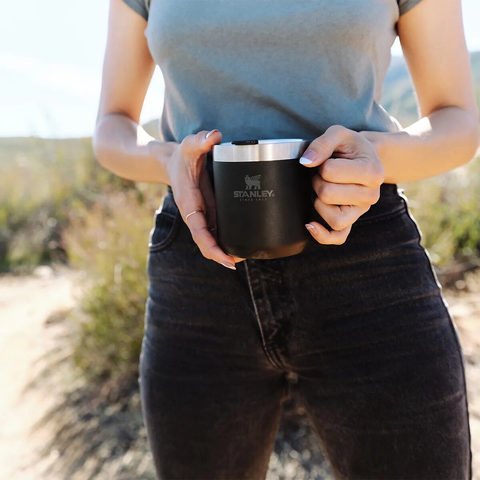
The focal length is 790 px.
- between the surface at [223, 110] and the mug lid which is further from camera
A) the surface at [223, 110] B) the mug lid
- A)
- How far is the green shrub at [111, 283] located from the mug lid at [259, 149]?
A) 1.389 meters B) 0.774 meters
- A)
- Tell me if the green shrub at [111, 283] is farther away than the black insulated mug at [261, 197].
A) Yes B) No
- A)
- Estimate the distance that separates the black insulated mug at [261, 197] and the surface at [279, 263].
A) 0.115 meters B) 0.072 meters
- A)
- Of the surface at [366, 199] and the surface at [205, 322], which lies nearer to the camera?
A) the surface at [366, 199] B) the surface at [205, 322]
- A)
